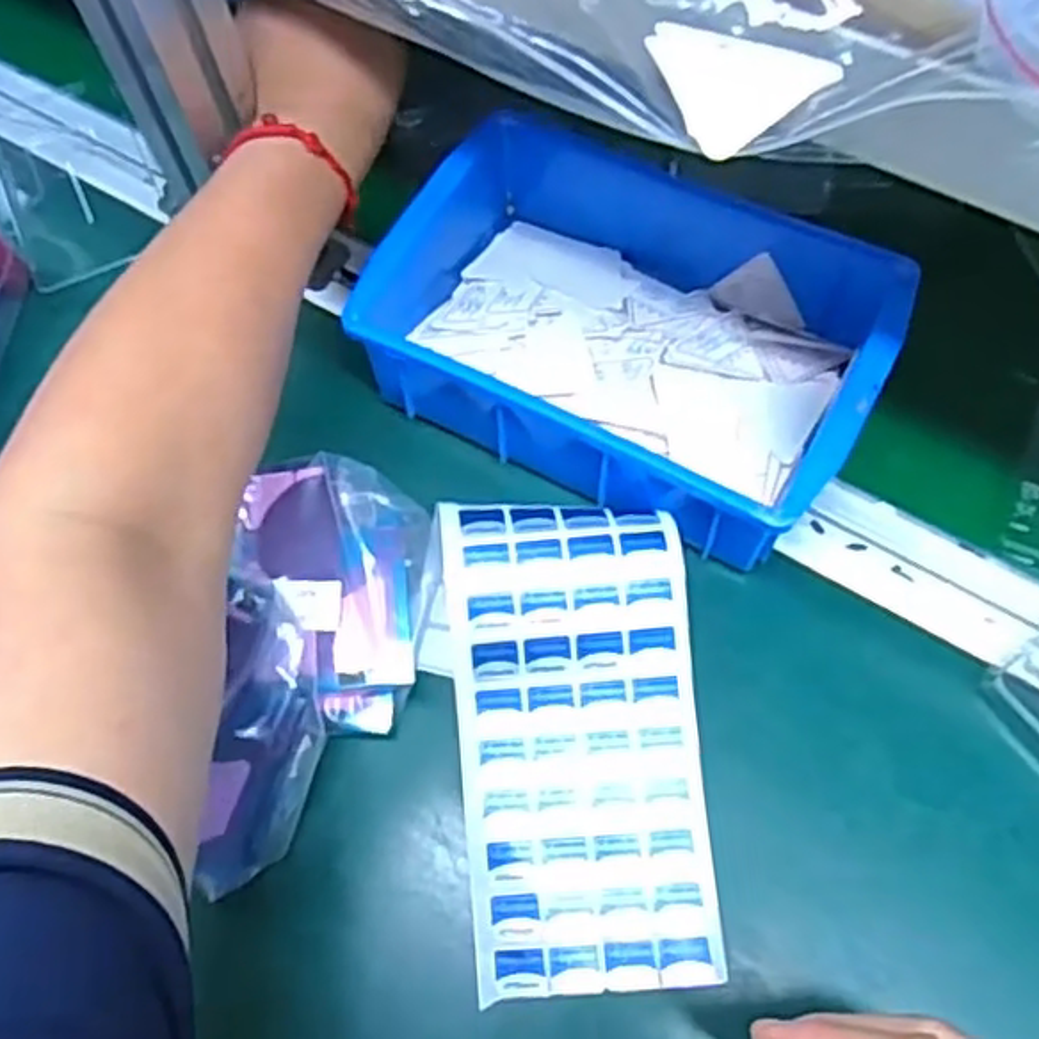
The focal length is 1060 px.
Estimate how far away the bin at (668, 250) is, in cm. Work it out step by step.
Endpoints: (401, 217), (860, 434)
Actual size ≈ 22.1 cm
Apparent size = √((860 - 401)² + (434 - 217)²) = 508 px
Depth = focal length · actual size / apparent size = 1060 · 22.1 / 508 = 46.1 cm
